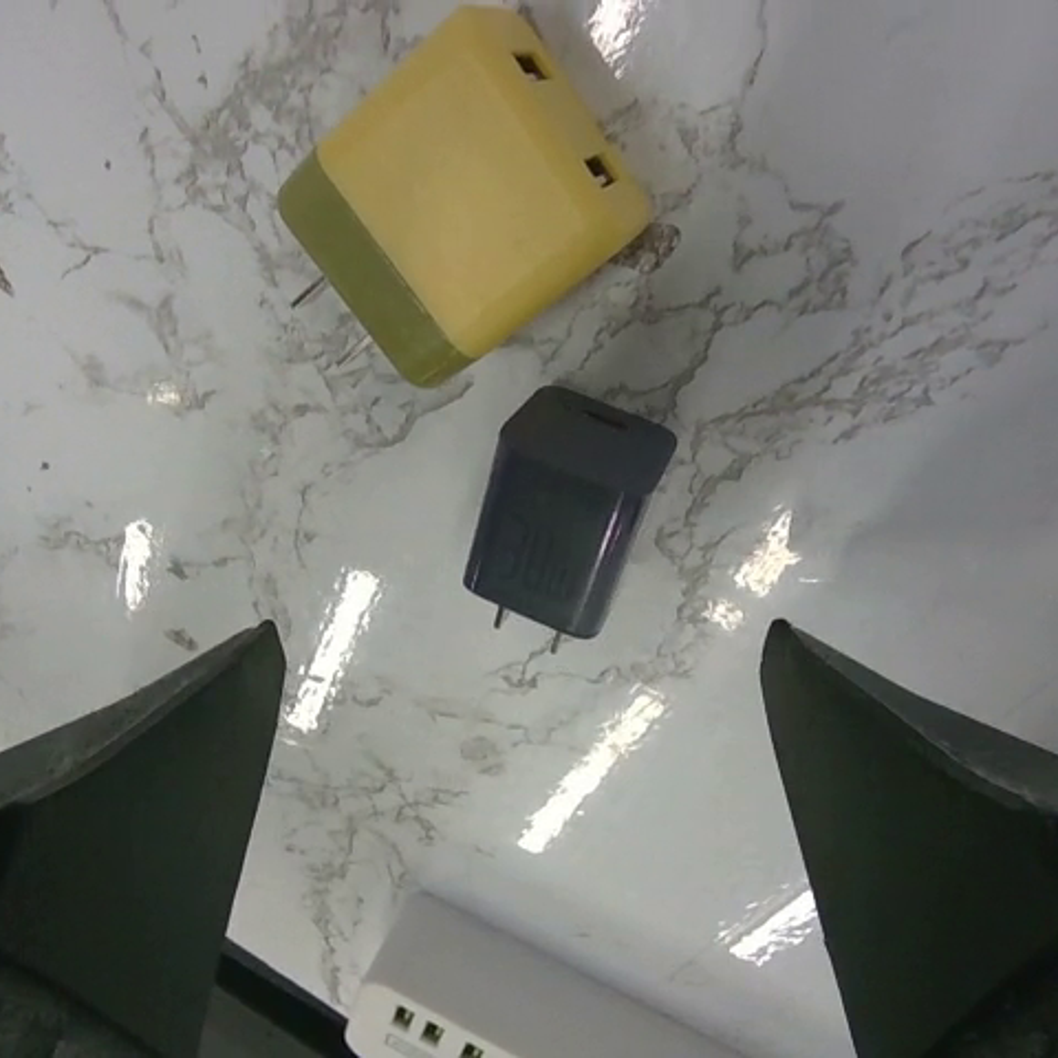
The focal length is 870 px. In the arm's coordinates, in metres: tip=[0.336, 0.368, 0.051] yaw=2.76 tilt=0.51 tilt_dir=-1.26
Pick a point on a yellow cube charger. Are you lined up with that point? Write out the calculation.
Yellow cube charger: at (466, 195)
Spot straight below the gripper: (536, 622)
Gap right in the image ≈ -0.011 m
Gap up in the image ≈ 0.073 m
Image right, in the arm's axes = (cos(yaw), sin(yaw)) = (cos(2.76), sin(2.76)) = (-0.928, 0.372)
Image up, in the arm's axes = (-sin(yaw), cos(yaw)) = (-0.372, -0.928)
Move = gap right × image right + gap up × image up = -0.011 × (-0.928, 0.372) + 0.073 × (-0.372, -0.928) = (-0.017, -0.072) m
Target = tip + move = (0.336, 0.368) + (-0.017, -0.072) = (0.319, 0.296) m
Distance to move = √((-0.017)² + (-0.072)²) = 0.074 m
Lined up (within 0.02 m)? 0.074 ≥ 0.02, so no
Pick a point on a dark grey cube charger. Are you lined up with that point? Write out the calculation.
Dark grey cube charger: at (569, 512)
Spot straight below the gripper: (536, 622)
Gap right in the image ≈ 0.006 m
Gap up in the image ≈ 0.024 m
Image right, in the arm's axes = (cos(yaw), sin(yaw)) = (cos(2.76), sin(2.76)) = (-0.928, 0.372)
Image up, in the arm's axes = (-sin(yaw), cos(yaw)) = (-0.372, -0.928)
Move = gap right × image right + gap up × image up = 0.006 × (-0.928, 0.372) + 0.024 × (-0.372, -0.928) = (-0.014, -0.020) m
Target = tip + move = (0.336, 0.368) + (-0.014, -0.020) = (0.322, 0.348) m
Distance to move = √((-0.014)² + (-0.020)²) = 0.024 m
Lined up (within 0.02 m)? 0.024 ≥ 0.02, so no
